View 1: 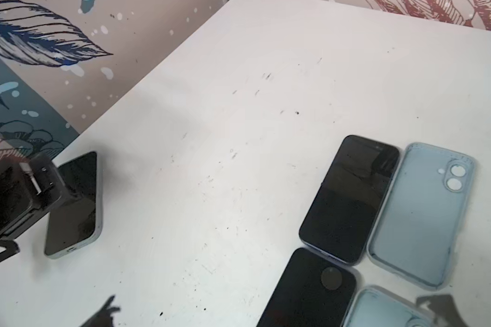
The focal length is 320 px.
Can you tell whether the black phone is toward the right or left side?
left
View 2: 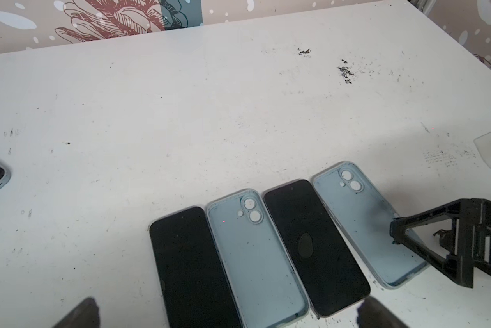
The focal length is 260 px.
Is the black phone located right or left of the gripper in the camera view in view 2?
right
